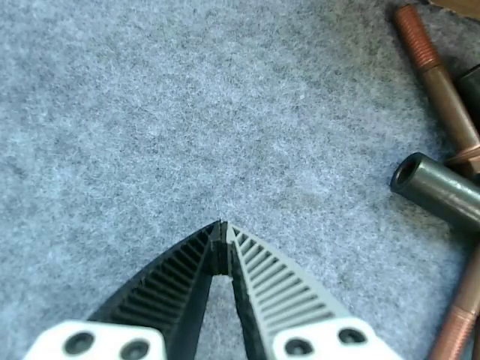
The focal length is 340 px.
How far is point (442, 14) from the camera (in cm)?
13.3
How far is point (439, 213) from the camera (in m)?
0.120
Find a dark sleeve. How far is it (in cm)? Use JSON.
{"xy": [439, 191], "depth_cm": 11.7}
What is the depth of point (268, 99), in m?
0.128
